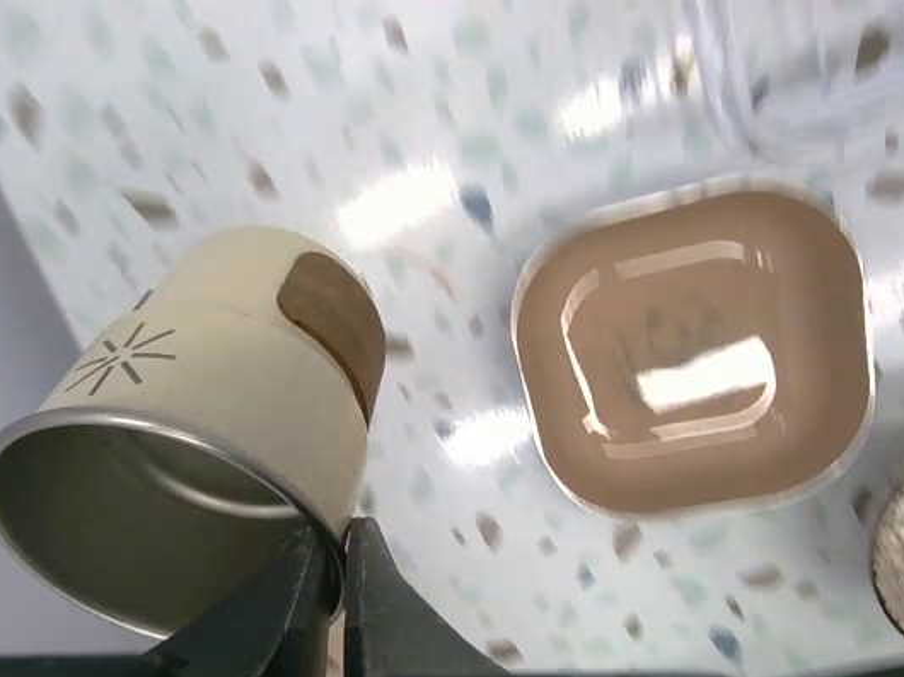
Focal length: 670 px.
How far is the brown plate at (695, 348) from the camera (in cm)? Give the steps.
Physical span ≈ 13.8 cm
Opposite edges: (666, 209), (731, 500)
Span in pixels = √((731 − 666)² + (500 − 209)²) = 298 px
Distance from the camera = focal length × physical span / span in pixels = 670 × 13.8 / 298 = 31.0 cm
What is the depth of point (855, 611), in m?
0.35
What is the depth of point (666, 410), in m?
0.33
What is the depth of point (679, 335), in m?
0.32
